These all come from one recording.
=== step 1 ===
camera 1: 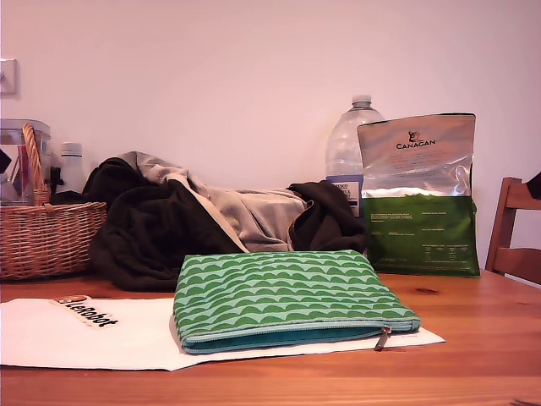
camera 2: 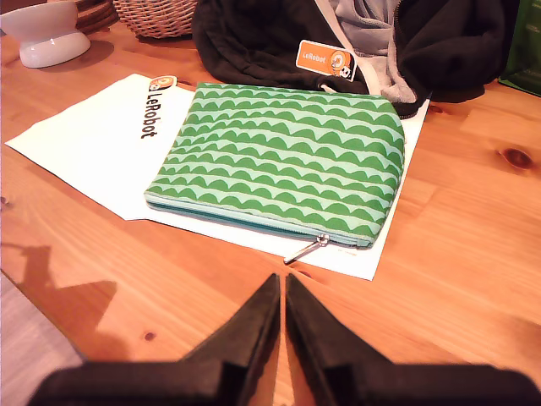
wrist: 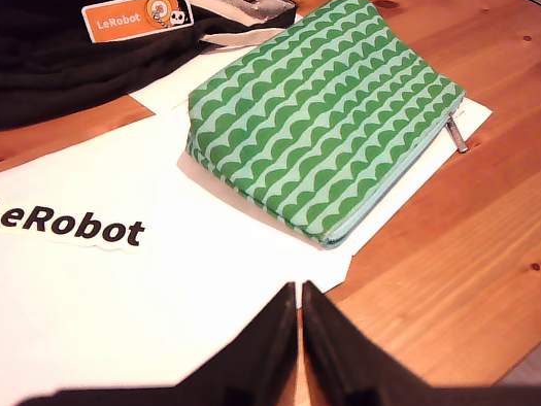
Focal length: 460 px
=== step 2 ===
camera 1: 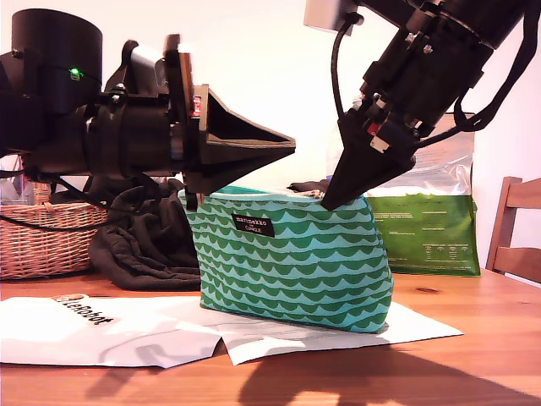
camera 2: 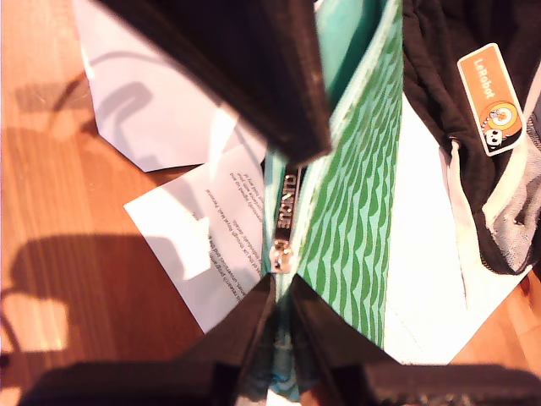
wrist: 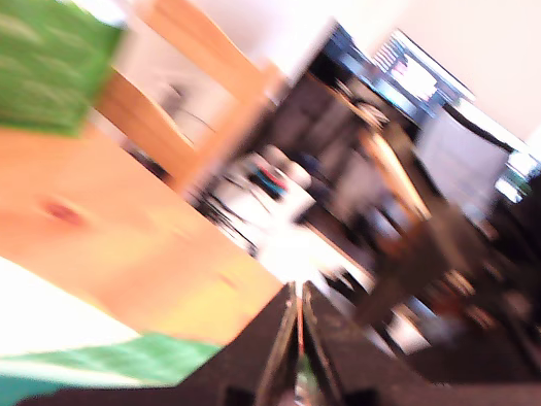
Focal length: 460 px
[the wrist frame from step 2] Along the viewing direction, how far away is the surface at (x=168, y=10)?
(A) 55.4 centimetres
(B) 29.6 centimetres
(A)
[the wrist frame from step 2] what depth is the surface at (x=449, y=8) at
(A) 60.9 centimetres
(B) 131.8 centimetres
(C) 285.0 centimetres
(C)
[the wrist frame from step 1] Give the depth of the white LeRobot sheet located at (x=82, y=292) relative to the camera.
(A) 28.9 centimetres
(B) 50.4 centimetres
(A)
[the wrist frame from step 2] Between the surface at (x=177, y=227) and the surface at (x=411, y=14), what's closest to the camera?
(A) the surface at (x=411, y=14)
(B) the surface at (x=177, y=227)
(B)
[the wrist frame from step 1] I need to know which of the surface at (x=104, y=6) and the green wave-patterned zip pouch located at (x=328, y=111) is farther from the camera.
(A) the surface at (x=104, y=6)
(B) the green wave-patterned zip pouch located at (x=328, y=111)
(A)
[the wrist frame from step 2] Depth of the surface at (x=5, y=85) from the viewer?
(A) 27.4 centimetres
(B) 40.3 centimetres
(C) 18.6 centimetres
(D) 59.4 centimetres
(B)
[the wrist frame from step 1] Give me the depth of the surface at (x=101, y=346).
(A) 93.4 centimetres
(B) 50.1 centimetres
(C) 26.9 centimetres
(C)
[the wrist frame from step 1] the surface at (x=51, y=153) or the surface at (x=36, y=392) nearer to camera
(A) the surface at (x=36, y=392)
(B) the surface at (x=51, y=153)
(A)
